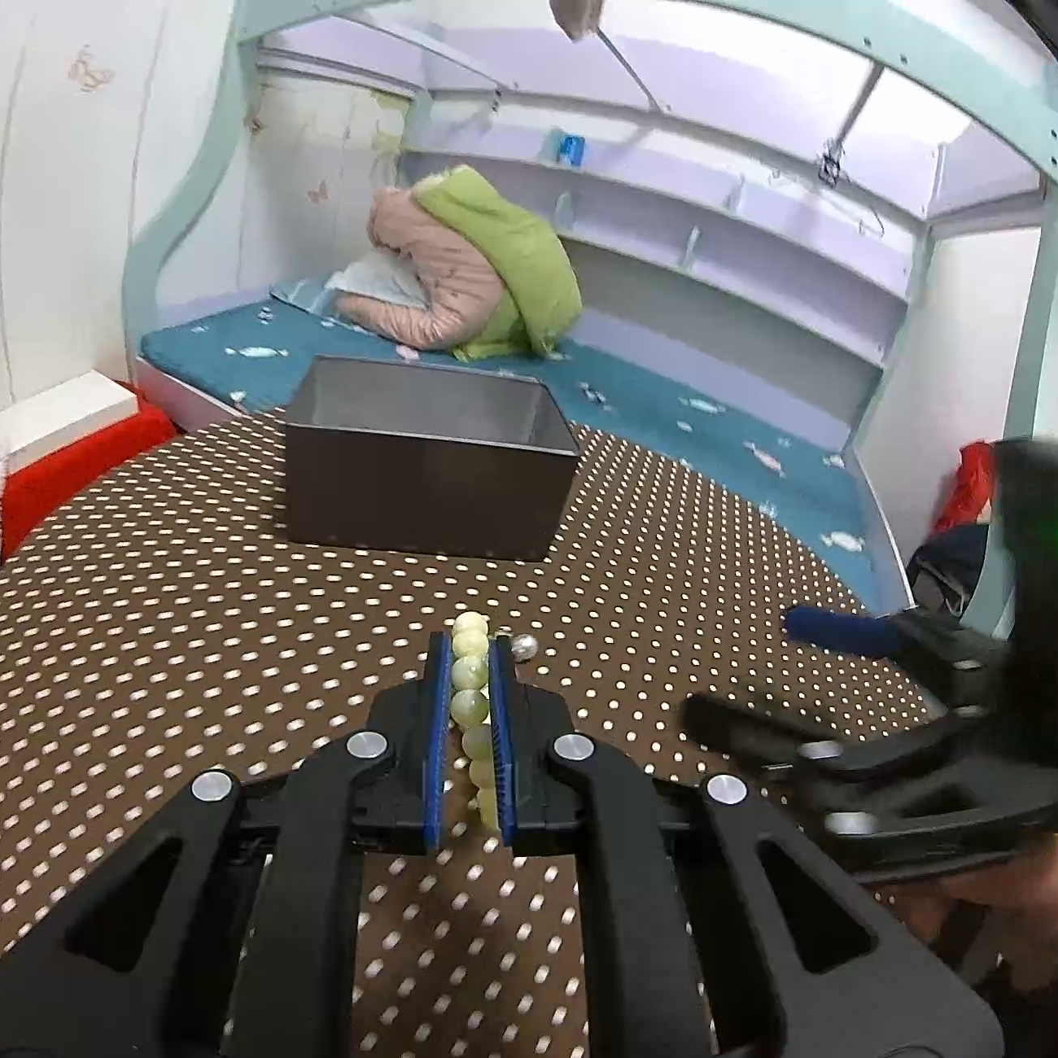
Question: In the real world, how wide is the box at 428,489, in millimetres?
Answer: The box at 428,489: about 136 millimetres.

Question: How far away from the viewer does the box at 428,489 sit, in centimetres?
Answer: I'd estimate 23 centimetres.

